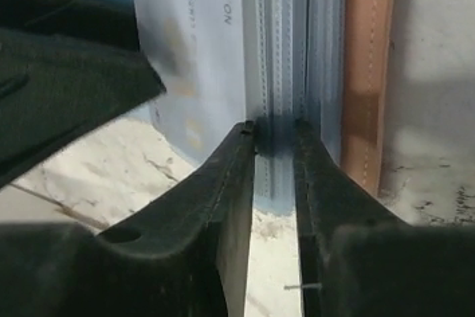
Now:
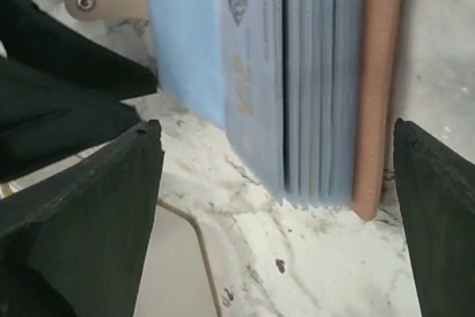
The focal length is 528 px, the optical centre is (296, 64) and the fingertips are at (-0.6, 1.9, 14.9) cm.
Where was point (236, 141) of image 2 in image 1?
[174, 132]
